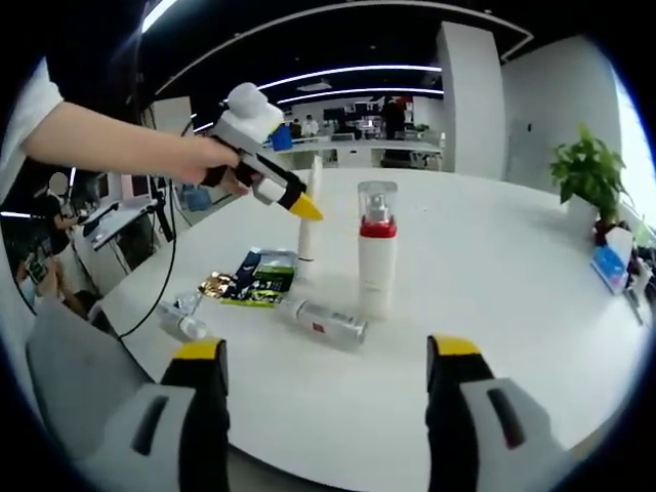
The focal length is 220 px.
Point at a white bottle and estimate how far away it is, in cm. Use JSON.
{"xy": [376, 241], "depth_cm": 20.4}
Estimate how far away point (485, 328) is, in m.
0.208
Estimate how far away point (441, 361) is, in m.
0.075
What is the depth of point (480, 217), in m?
0.475
